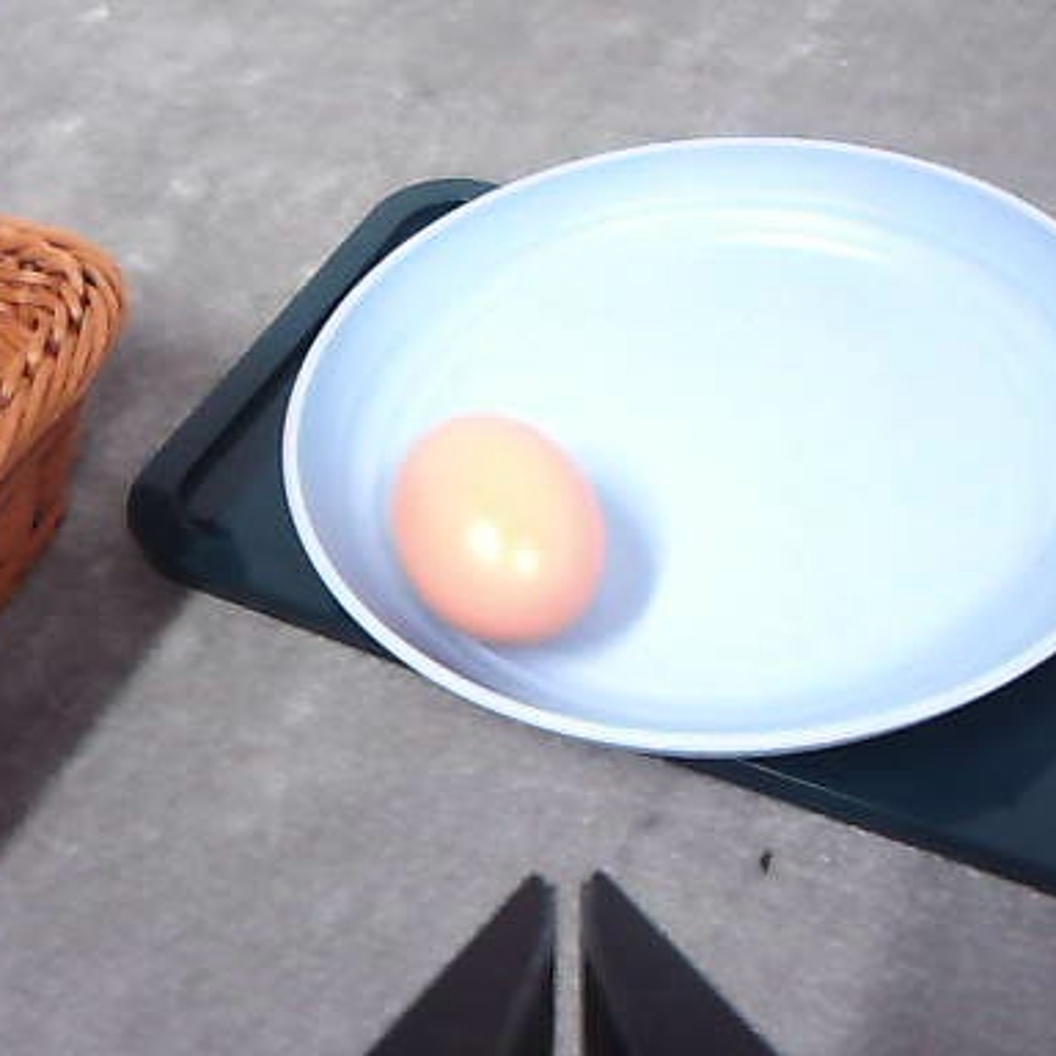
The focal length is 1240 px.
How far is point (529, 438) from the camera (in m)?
0.262
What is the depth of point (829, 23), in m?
0.433
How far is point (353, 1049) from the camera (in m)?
0.230
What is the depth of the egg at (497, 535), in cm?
26.3
